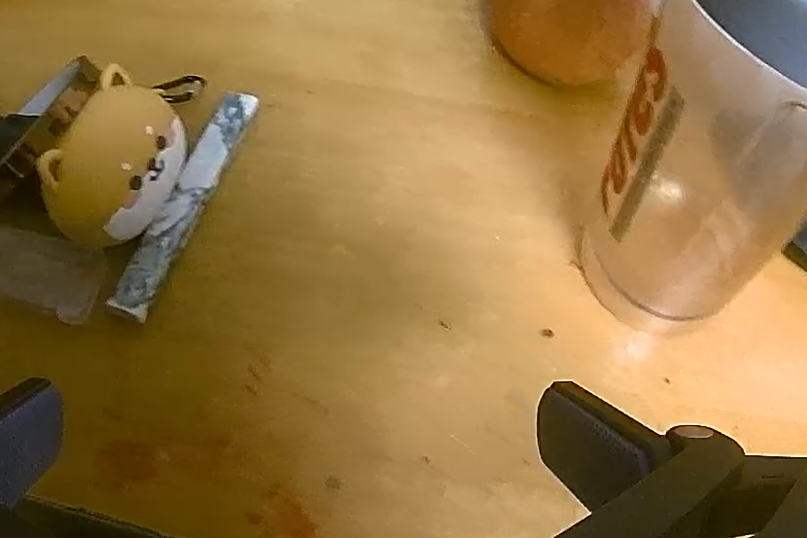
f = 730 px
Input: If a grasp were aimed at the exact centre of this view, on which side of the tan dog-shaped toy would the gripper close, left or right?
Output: right
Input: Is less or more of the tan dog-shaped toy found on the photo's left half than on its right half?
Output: more
